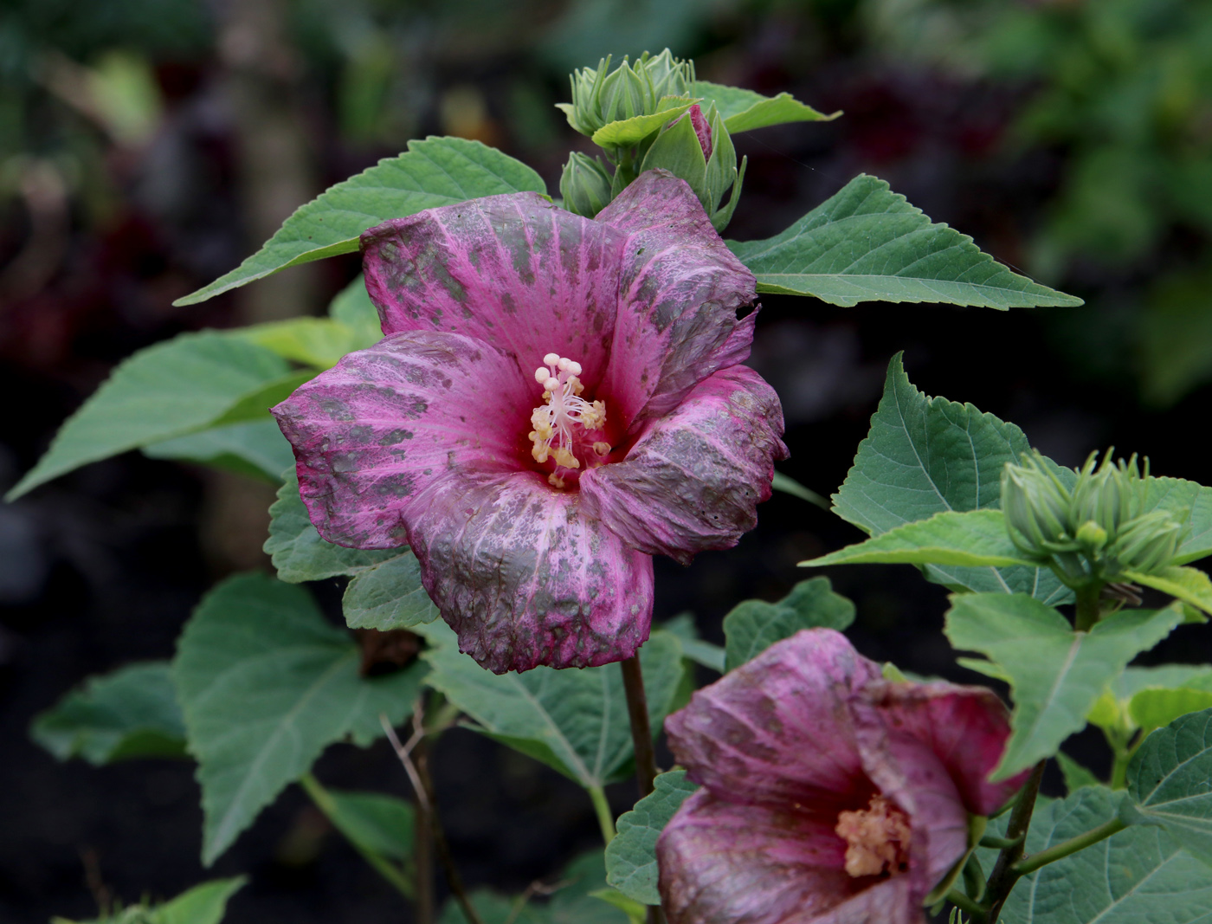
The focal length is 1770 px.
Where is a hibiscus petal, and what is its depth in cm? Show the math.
Pixel: (502, 278)
Endpoints: (364, 254), (615, 297)
Span in the image = sqrt((615 - 364)**2 + (297 - 254)**2) = 255 px
Actual span ~ 8.3 cm
Distance from the camera = focal length * actual span / span in the image = 1770 * 8.3 / 255 = 57.6 cm
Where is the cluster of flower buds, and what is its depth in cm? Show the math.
Pixel: (1086, 518)
Endpoints: (1002, 494), (1178, 545)
Span in the image = sqrt((1178 - 1002)**2 + (545 - 494)**2) = 183 px
Actual span ~ 5.4 cm
Distance from the camera = focal length * actual span / span in the image = 1770 * 5.4 / 183 = 52.2 cm
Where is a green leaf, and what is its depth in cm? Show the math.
Pixel: (381, 203)
Endpoints: (177, 300), (505, 155)
Span in the image = sqrt((505 - 177)**2 + (300 - 155)**2) = 359 px
Actual span ~ 12.2 cm
Distance from the camera = focal length * actual span / span in the image = 1770 * 12.2 / 359 = 60.2 cm
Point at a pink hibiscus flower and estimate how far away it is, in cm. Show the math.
Pixel: (543, 415)
Endpoints: (423, 578), (703, 215)
Span in the image = sqrt((703 - 423)**2 + (578 - 215)**2) = 458 px
Actual span ~ 14.4 cm
Distance from the camera = focal length * actual span / span in the image = 1770 * 14.4 / 458 = 55.7 cm
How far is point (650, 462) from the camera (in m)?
0.539
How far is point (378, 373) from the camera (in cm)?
55.2
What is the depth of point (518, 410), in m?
0.604
